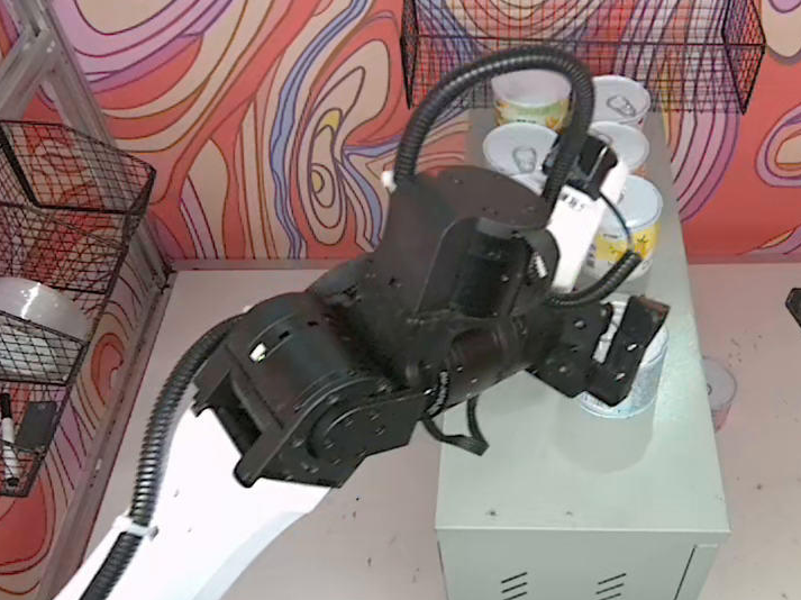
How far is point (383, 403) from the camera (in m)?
0.37
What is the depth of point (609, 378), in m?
0.50
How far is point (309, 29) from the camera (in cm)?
99.8
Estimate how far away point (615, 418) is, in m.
0.64
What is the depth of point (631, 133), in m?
0.78
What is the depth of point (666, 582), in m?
0.65
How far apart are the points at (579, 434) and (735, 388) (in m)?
0.44
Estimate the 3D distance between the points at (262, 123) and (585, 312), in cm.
77.3
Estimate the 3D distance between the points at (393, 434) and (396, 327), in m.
0.05
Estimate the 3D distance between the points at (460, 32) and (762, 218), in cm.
52.7
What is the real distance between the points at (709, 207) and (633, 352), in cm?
78.8
